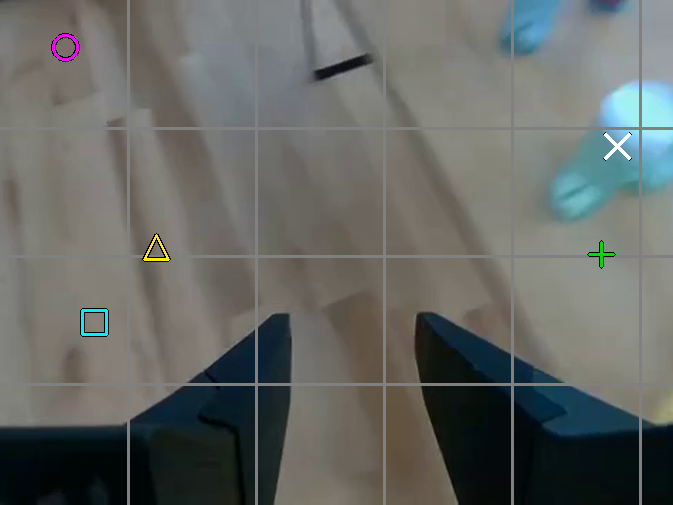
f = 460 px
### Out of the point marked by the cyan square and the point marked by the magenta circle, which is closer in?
The nearer one is the point marked by the cyan square.

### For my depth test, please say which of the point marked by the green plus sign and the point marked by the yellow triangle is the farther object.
The point marked by the yellow triangle.

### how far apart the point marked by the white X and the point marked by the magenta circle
Around 0.521 m.

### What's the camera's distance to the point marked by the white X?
Around 0.163 m.

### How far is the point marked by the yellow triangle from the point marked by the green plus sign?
My estimate is 0.318 m.

